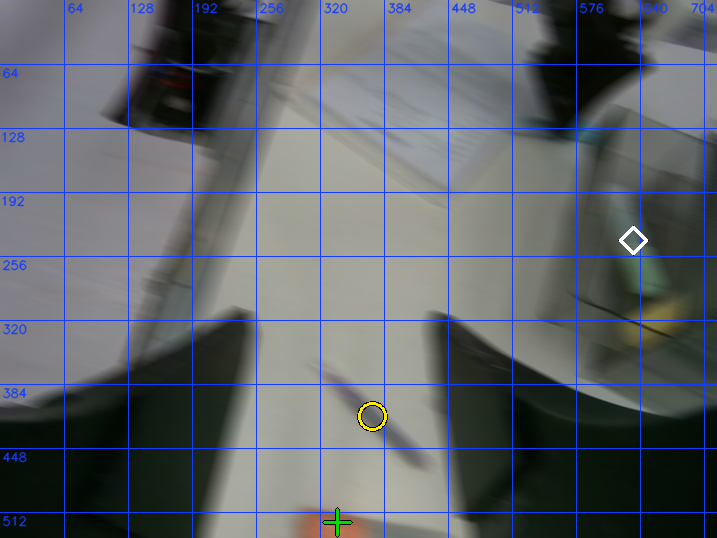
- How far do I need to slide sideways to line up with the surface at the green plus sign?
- left: 0.9cm
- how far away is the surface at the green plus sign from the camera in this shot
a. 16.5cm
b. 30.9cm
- b
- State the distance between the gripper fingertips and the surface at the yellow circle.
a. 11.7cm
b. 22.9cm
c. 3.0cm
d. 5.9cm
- b
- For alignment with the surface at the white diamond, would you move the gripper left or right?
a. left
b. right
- b
